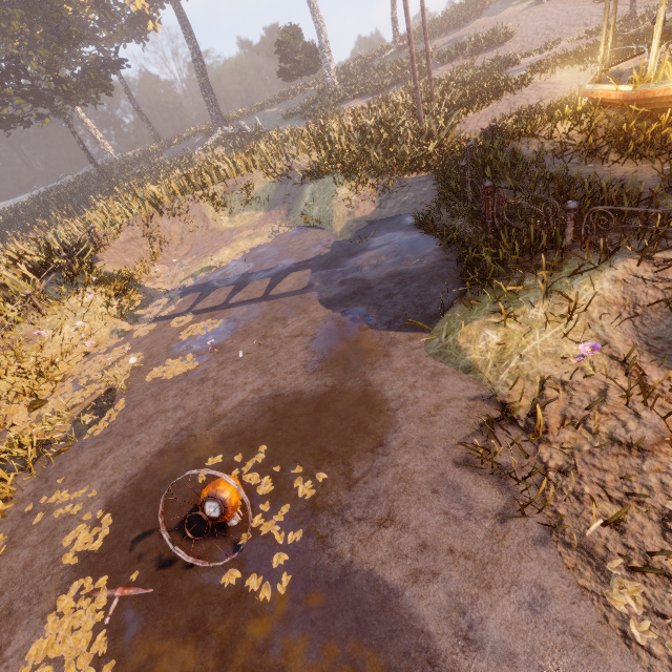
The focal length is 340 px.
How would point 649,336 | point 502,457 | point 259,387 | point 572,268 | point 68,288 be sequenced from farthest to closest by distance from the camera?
point 68,288, point 259,387, point 572,268, point 649,336, point 502,457

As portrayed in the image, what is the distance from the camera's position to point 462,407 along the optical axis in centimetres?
416

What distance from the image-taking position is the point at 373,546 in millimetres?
3225

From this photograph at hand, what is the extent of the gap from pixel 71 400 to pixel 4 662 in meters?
4.98

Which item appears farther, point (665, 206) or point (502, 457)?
point (665, 206)

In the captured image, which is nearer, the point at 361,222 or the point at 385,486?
the point at 385,486

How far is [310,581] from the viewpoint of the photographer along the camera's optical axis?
3.15 meters

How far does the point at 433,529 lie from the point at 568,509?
1.18 m

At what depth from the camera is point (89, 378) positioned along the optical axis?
7.89m

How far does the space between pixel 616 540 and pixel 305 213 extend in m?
12.6

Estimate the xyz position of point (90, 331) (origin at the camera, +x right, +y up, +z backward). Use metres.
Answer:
(-6.82, 0.13, -9.35)

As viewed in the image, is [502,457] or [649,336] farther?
[649,336]

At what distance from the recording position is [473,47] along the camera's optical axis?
2452 centimetres

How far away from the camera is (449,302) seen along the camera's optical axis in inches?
236

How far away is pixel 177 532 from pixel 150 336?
616 cm

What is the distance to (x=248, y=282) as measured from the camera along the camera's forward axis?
385 inches

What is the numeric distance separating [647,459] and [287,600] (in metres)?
3.43

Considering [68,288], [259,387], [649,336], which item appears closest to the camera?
[649,336]

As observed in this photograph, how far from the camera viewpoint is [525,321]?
14.8 feet

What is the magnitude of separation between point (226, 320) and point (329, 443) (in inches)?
196

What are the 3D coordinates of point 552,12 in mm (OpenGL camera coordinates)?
(16284, 24328, -25234)

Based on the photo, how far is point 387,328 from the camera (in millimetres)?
5961

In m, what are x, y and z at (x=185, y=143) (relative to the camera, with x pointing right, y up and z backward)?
(-19.87, 25.41, -44.31)
